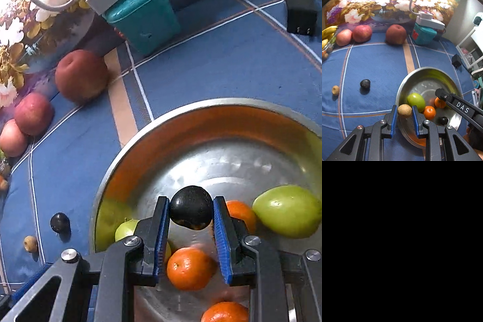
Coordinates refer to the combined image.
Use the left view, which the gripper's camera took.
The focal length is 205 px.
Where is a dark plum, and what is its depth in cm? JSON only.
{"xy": [191, 213], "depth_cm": 11.4}
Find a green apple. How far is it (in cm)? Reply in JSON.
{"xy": [288, 211], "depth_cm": 12.0}
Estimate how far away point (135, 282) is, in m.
0.066
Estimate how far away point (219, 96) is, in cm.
20.6
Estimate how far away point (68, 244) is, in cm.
20.8
